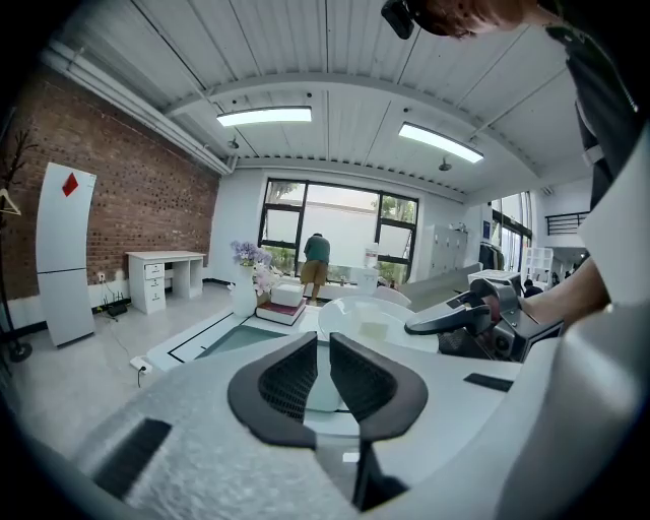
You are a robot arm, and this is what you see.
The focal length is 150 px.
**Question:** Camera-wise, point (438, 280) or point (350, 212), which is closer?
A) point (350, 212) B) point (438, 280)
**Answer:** B) point (438, 280)

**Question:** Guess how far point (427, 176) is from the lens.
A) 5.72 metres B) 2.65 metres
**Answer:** B) 2.65 metres

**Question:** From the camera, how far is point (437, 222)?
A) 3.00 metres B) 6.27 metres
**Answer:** A) 3.00 metres

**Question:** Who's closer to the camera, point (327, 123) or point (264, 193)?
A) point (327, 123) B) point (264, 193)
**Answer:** A) point (327, 123)

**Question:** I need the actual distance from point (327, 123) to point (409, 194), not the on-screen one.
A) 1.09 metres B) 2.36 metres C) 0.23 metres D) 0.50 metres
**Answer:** B) 2.36 metres

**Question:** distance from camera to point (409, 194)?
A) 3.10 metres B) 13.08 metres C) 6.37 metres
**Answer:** A) 3.10 metres

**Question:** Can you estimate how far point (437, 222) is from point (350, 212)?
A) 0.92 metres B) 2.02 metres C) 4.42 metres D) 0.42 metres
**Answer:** B) 2.02 metres

